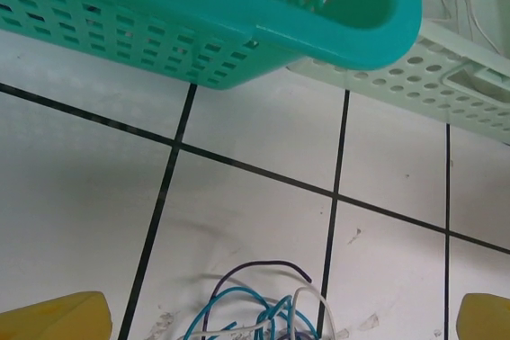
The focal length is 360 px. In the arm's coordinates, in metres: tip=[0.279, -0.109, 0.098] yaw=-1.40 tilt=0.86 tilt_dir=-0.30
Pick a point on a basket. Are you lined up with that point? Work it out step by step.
Basket: at (443, 81)
Going straight down, the gripper lands at: (194, 297)
Offset right in the picture: about 0.130 m
Offset up in the picture: about 0.126 m
Picture right, in the arm's axes = (cos(yaw), sin(yaw)) = (cos(-1.40), sin(-1.40)) = (0.170, -0.985)
Picture up, in the arm's axes = (-sin(yaw), cos(yaw)) = (0.985, 0.170)
Move = offset right * picture right + offset up * picture up = 0.130 * (0.170, -0.985) + 0.126 * (0.985, 0.170) = (0.146, -0.107) m
Goal = tip + move = (0.279, -0.109) + (0.146, -0.107) = (0.425, -0.216) m
Distance to move = sqrt(0.146^2 + (-0.107)^2) = 0.181 m
Lined up (within 0.02 m)? 0.181 >= 0.02, so no
